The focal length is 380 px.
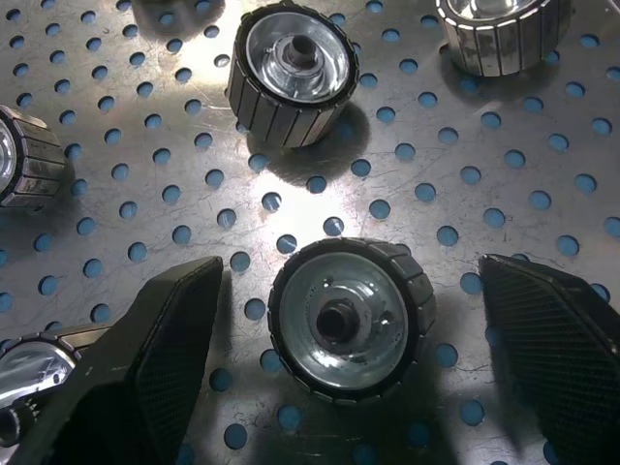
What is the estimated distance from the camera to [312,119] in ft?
0.34

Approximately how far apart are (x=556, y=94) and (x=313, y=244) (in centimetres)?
9.9

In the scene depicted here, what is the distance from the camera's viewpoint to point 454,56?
12.4 cm

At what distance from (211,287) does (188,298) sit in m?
0.01

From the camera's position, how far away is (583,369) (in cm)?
6.5

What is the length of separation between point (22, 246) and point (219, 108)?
81mm

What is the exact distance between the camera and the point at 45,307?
11.7 cm

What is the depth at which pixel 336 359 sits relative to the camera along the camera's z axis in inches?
3.39

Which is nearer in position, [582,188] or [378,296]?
[378,296]

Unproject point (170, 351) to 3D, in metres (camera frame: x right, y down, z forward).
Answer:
(-0.026, 0.022, 0.071)

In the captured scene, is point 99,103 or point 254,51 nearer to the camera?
point 254,51

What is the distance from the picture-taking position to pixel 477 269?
0.354 ft

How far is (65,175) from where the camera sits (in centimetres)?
13.0

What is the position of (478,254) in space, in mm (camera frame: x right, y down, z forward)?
(49, 6, 109)

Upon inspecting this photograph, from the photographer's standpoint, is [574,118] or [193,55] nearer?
[574,118]

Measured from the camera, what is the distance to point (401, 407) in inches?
3.88

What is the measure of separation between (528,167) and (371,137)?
0.161ft

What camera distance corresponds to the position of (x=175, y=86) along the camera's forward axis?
0.14 m

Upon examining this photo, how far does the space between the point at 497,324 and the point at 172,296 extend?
84 millimetres

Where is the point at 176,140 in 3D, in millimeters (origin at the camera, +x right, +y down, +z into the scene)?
(-46, -33, 131)

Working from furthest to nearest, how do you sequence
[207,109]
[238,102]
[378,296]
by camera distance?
[207,109] → [238,102] → [378,296]

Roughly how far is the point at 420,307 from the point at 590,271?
58 millimetres

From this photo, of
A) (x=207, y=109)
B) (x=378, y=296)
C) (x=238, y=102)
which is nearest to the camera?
(x=378, y=296)
